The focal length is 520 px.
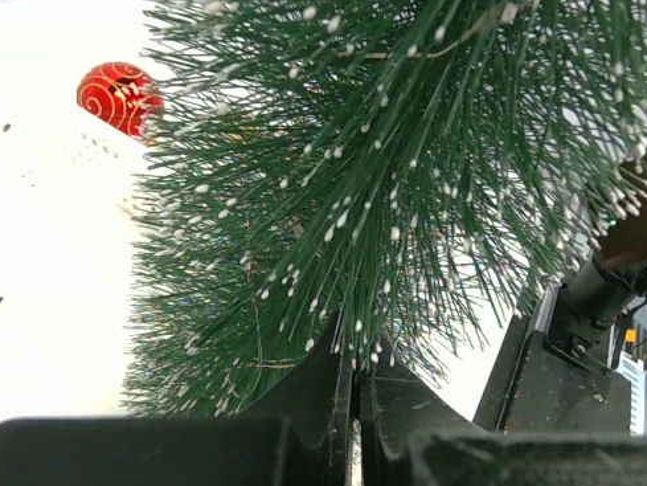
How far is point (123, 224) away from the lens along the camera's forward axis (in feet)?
1.515

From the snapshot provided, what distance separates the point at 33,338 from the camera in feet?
1.177

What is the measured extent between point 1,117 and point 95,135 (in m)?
0.105

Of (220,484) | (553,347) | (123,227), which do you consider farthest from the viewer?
(553,347)

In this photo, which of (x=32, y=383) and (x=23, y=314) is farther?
(x=23, y=314)

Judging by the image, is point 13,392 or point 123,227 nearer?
point 13,392

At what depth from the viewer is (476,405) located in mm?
434

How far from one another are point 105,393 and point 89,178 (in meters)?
0.227

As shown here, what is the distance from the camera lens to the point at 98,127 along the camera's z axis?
486mm

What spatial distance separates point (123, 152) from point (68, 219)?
0.083 m

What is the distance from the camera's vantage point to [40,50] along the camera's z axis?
61.6 centimetres

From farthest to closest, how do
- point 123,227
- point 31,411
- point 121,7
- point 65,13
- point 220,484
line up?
point 121,7
point 65,13
point 123,227
point 31,411
point 220,484

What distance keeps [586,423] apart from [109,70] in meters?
0.547

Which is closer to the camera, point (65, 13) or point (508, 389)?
point (508, 389)

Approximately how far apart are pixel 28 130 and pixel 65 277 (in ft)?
0.631

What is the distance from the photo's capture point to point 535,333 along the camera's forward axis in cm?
52.0

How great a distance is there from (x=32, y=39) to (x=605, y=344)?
73.7 cm

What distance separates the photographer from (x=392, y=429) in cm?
7.0

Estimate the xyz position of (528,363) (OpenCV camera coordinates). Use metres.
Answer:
(0.199, 0.117, 0.485)

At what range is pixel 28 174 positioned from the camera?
0.469 m

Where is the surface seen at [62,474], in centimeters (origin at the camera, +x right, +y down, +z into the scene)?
(-1.6, 1.4, 3.2)

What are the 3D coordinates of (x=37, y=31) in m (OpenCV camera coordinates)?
(-0.343, -0.254, 0.646)

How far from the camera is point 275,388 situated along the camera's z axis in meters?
0.091
